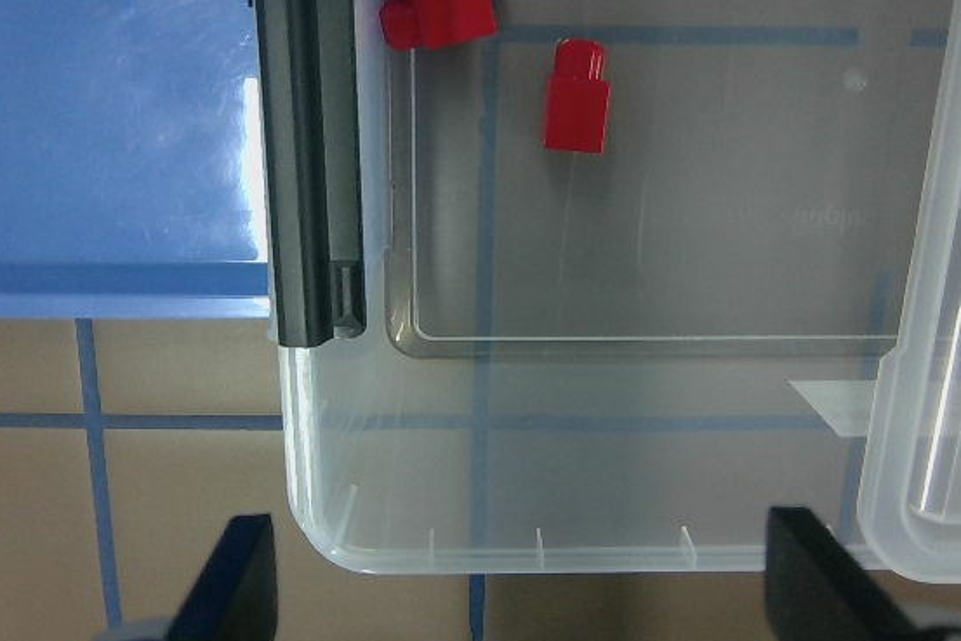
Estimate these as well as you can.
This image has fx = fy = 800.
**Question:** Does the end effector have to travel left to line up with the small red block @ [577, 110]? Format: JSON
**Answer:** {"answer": false}

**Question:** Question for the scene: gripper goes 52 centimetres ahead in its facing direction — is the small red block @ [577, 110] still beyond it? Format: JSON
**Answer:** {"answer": false}

